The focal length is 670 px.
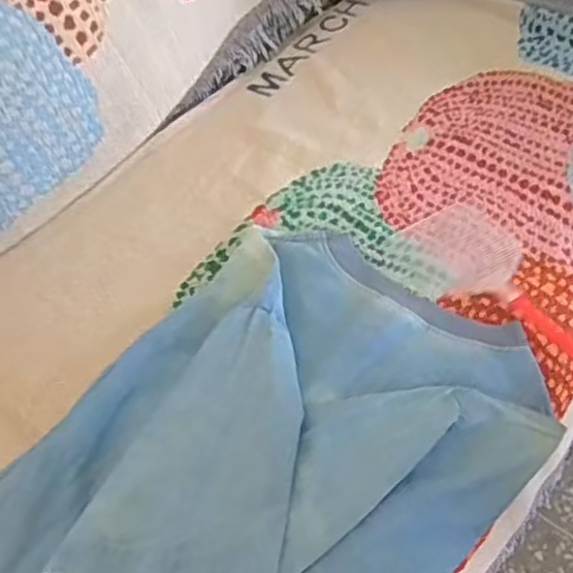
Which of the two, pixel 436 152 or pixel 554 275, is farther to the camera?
pixel 436 152

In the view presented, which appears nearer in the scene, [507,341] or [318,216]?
[507,341]

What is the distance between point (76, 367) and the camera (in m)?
0.656

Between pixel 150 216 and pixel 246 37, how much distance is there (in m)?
0.319

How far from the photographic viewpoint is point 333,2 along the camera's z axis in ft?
3.375

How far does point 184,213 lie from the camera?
0.753 m

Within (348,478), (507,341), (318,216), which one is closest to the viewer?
(348,478)

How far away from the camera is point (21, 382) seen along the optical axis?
2.152 ft

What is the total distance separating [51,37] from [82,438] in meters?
0.452

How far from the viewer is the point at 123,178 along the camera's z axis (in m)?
0.827

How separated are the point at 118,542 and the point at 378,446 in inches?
7.97

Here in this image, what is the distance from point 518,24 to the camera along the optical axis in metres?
0.856

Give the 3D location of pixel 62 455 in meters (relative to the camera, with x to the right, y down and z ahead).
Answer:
(-0.173, 0.137, 0.561)

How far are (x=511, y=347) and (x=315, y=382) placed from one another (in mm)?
172

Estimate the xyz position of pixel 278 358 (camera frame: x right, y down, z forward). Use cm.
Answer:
(-0.4, 6.2, 57.0)

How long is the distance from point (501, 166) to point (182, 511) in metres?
0.467

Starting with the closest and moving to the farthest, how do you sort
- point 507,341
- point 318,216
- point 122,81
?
point 507,341
point 318,216
point 122,81

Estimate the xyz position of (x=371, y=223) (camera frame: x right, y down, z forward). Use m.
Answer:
(0.087, -0.061, 0.679)

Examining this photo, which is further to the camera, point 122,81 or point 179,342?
point 122,81

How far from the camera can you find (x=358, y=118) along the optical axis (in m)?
0.798

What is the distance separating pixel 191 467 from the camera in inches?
20.67

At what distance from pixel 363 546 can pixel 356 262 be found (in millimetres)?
269

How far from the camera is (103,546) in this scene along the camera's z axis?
50.5 cm
